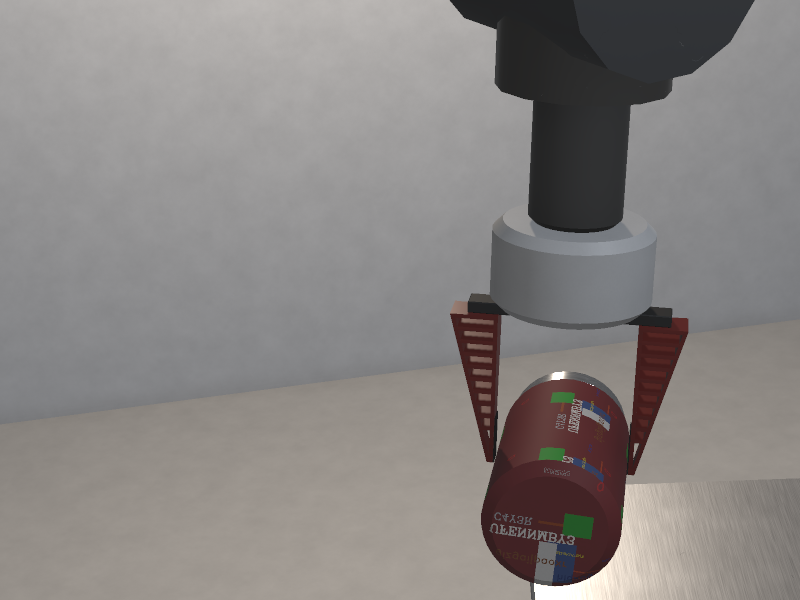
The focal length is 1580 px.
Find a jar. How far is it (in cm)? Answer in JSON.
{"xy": [558, 481], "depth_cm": 76.1}
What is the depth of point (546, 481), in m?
0.76
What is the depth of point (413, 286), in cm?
343.4
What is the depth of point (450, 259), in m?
3.42
